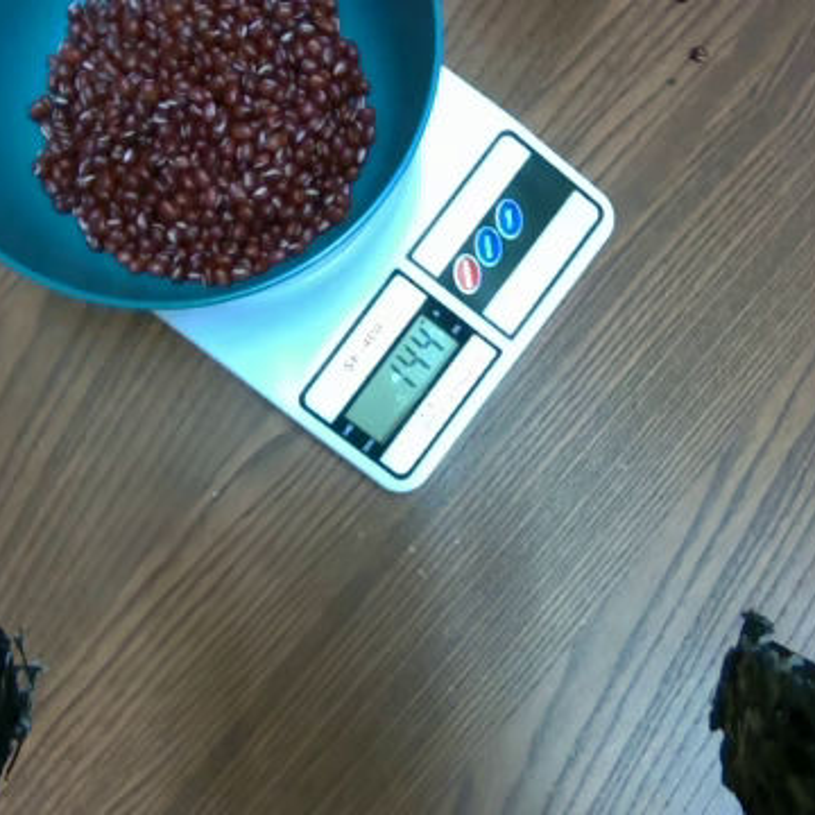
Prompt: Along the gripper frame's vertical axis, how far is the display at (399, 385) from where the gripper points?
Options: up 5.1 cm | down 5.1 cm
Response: down 5.1 cm

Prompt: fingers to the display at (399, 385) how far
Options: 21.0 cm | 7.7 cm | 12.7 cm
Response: 21.0 cm

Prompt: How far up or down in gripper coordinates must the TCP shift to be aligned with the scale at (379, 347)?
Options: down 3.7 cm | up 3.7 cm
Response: down 3.7 cm

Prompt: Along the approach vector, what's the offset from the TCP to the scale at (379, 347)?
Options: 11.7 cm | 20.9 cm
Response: 20.9 cm

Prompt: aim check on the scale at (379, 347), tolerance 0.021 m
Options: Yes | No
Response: No

